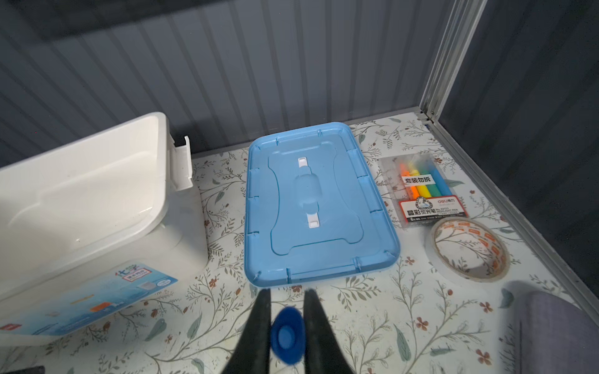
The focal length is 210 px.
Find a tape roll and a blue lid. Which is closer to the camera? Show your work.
Tape roll: at (469, 255), depth: about 30.3 cm
Blue lid: at (321, 230), depth: about 36.0 cm
Compare the depths: 30.3 < 36.0
Closer to the camera: tape roll
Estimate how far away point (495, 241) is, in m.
0.29
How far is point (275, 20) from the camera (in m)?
0.39
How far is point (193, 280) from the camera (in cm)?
35.1
